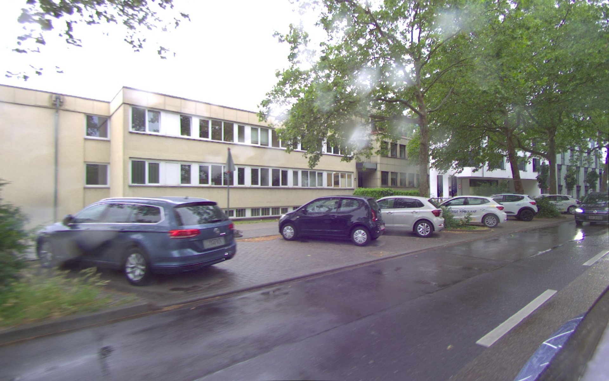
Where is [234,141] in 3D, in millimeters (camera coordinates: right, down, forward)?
(-4398, -2937, 20997)

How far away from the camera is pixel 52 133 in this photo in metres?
17.6

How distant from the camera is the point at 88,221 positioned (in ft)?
20.0

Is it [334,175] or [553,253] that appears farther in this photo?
[334,175]

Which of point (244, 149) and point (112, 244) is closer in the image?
point (112, 244)

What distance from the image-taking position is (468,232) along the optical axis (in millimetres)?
12408

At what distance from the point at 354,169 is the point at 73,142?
68.6ft

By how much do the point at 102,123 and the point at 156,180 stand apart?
7.42 m

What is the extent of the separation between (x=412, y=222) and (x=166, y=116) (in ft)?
47.9

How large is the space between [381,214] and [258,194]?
44.7ft

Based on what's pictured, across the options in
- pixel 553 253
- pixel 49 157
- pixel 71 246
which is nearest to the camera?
pixel 71 246

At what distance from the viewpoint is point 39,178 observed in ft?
56.3

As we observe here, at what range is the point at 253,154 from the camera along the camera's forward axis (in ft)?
71.7

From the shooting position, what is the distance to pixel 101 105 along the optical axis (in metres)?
19.2

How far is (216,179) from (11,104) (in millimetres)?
13775

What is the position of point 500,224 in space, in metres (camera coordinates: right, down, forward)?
(9.70, 1.74, 15.22)

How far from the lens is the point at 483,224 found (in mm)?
15196

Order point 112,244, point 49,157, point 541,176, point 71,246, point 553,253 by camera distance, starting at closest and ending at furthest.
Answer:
point 112,244
point 71,246
point 553,253
point 49,157
point 541,176

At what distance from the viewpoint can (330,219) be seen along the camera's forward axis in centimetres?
973

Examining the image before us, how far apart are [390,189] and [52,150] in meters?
22.4

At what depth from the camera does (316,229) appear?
32.7 ft

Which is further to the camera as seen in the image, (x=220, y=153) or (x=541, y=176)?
(x=541, y=176)

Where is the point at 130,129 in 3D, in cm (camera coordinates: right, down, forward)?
(-913, -299, 1695)
